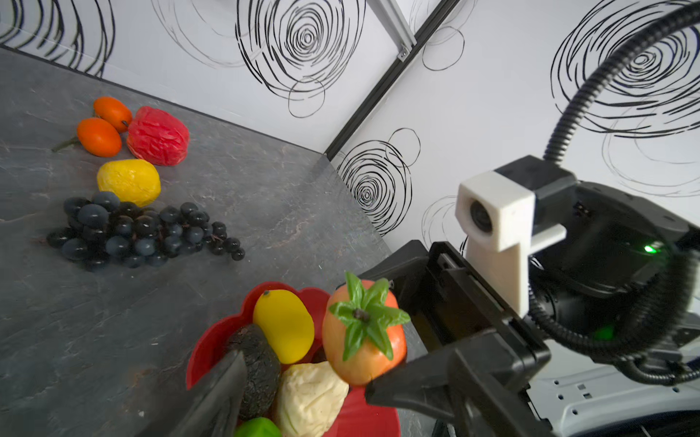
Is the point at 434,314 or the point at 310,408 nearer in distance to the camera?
the point at 434,314

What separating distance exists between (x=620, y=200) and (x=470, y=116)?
62.8cm

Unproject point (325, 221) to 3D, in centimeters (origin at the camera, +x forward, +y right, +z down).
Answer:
(59.9, -5.6, 0.1)

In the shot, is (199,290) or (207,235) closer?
(199,290)

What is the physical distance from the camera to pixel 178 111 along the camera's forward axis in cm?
47.2

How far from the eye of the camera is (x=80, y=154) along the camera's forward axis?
11.72 inches

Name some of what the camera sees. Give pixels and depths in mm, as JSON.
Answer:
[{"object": "dark avocado", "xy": [259, 362], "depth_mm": 225}, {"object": "lemon", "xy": [284, 325], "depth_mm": 263}]

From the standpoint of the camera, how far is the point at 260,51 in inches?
21.39

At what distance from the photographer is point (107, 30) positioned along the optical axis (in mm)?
390

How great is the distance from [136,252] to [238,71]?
1.519ft

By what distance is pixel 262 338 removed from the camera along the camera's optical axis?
0.776 ft

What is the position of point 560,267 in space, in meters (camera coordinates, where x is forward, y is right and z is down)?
(0.180, 0.157, 0.032)

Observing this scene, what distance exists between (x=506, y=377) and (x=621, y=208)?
0.124 m

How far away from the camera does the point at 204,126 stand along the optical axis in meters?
0.501

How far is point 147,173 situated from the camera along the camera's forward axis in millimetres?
284

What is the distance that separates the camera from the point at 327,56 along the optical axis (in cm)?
64.7

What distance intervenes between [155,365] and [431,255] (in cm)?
26.9

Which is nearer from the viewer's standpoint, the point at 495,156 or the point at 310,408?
the point at 310,408
